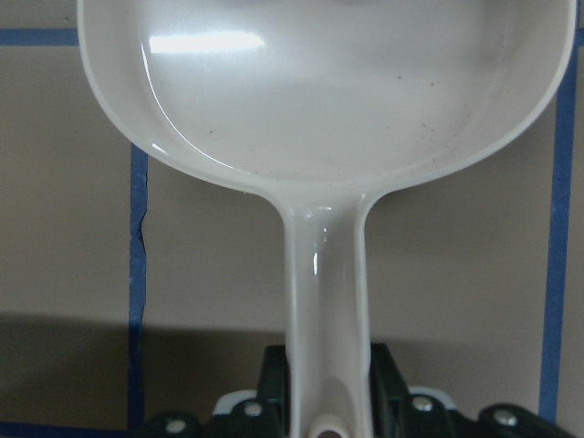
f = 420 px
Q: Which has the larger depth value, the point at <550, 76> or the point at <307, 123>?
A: The point at <307, 123>
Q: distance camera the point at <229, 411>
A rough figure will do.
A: 0.11 m
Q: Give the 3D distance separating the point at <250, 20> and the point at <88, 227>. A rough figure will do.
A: 0.15 m
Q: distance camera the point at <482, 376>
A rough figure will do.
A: 0.24 m
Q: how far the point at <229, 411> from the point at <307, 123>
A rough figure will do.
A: 0.16 m
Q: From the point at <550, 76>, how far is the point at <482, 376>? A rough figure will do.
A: 0.16 m
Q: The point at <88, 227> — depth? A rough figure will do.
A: 0.25 m
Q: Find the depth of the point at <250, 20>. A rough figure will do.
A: 0.23 m
